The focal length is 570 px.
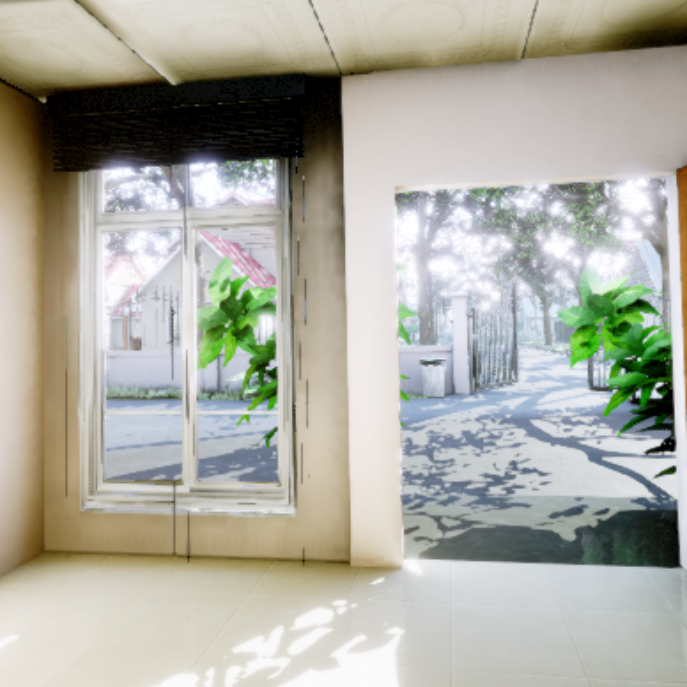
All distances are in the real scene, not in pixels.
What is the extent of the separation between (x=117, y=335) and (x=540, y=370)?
45.5m

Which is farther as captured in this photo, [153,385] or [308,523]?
[153,385]

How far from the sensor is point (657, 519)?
3755 millimetres

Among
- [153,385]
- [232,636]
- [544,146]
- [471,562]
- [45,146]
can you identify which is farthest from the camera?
[153,385]

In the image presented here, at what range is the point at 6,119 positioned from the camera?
10.7ft

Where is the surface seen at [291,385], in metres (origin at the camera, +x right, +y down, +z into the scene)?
(-0.29, 0.23, 3.29)

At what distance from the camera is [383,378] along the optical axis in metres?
3.15

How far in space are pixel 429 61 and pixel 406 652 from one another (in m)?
2.87

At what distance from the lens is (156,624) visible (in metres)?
2.68

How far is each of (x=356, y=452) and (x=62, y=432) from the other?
5.97ft

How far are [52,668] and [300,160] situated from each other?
2.66 m

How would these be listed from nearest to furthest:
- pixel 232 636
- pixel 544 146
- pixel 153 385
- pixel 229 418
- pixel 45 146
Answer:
1. pixel 232 636
2. pixel 544 146
3. pixel 45 146
4. pixel 229 418
5. pixel 153 385

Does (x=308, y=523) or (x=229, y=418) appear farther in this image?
(x=229, y=418)

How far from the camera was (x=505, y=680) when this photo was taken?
2.14 m

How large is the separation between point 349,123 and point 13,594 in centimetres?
305

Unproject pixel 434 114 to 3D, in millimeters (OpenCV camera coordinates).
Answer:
(512, -1280, 3059)

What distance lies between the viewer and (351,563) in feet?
10.6

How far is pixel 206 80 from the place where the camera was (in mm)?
3237

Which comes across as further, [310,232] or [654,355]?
[654,355]

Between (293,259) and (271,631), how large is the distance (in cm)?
187

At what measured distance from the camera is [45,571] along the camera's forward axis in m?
3.33

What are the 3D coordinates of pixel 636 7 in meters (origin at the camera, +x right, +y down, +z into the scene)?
(1.36, -1.55, 2.47)

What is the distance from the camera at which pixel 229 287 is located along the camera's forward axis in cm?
423
